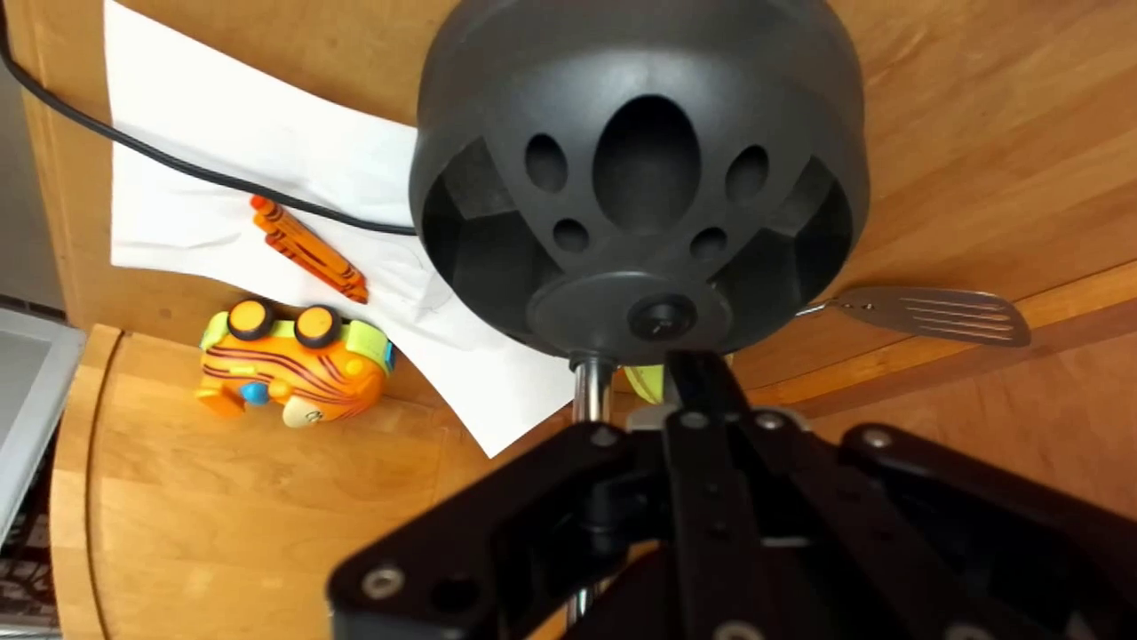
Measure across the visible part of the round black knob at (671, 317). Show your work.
True size ~ 2.2 cm
Opposite edges: (630, 326), (696, 312)
Apparent size = sqrt((696 - 630)**2 + (326 - 312)**2) = 67 px
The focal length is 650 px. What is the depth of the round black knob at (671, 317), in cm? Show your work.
Distance from the camera = focal length * true size / apparent size = 650 * 2.2 / 67 = 21.3 cm
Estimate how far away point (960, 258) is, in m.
0.33
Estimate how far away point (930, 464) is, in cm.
11.2
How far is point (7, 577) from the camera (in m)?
3.54
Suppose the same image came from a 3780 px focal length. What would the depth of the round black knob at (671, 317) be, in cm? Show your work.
Distance from the camera = focal length * true size / apparent size = 3780 * 2.2 / 67 = 124.1 cm
